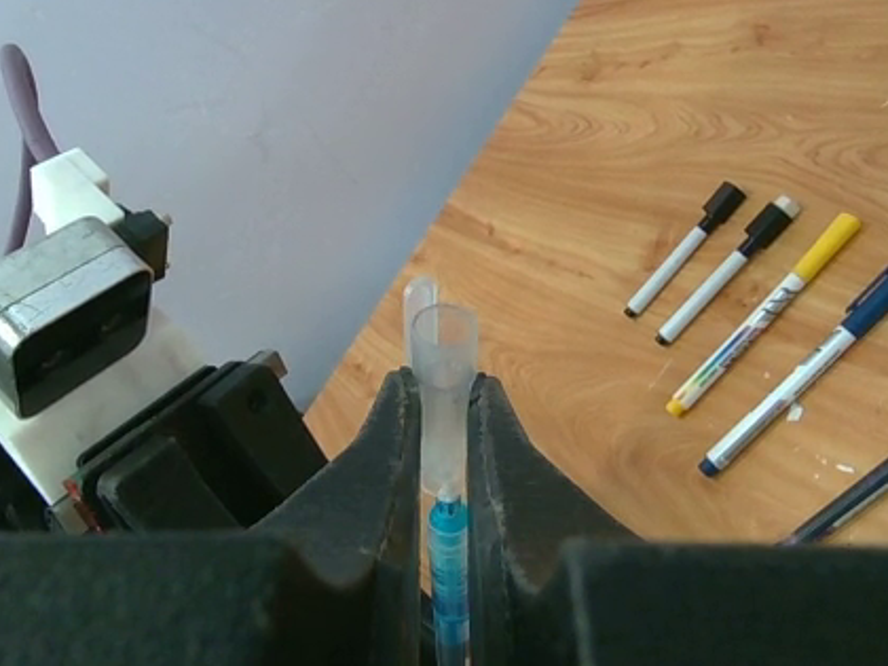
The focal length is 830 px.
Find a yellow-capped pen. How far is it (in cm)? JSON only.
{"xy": [844, 227], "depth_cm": 42.8}
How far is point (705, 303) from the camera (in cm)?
48.2
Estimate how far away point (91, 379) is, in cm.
22.9
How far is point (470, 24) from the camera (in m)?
0.855
